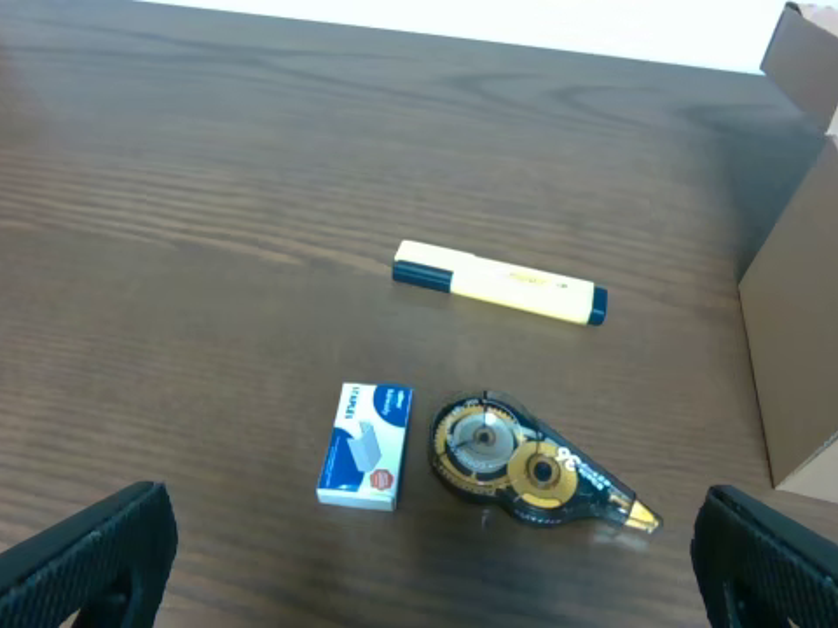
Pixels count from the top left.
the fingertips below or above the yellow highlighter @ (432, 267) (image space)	below
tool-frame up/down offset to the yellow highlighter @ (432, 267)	down 4.0 cm
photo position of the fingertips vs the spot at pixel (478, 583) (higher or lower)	higher
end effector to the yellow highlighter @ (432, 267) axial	21.8 cm
